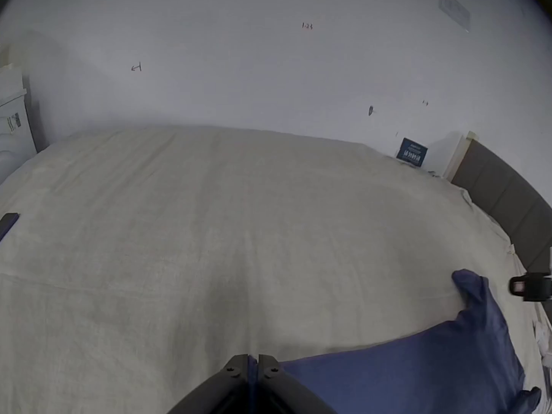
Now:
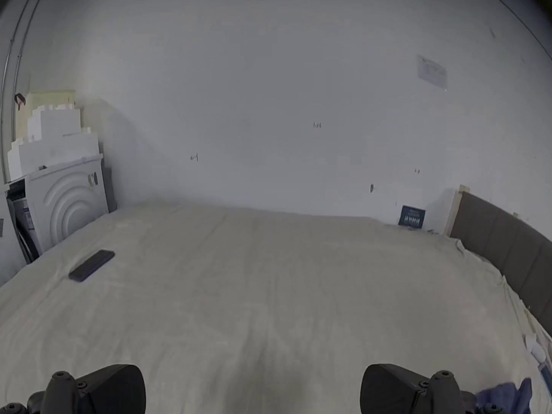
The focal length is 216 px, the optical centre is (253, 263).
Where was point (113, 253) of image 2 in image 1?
[18, 215]
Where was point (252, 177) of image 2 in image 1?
[213, 85]
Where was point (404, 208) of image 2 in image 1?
[405, 141]
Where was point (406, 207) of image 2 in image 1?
[408, 140]
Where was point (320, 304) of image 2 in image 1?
[334, 283]
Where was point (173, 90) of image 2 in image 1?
out of view
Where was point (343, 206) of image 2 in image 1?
[333, 127]
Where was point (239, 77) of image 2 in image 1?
out of view
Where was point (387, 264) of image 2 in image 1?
[404, 210]
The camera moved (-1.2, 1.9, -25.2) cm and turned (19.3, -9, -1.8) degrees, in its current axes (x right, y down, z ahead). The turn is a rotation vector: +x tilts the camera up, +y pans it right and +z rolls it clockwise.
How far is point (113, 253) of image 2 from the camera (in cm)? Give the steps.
Same point in image 1: (18, 215)
Lens distortion: too large to triangulate
Depth by eye: about 63.5 cm
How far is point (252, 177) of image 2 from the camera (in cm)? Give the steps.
Same point in image 1: (213, 85)
Lens distortion: too large to triangulate
Depth by eye: about 110.6 cm
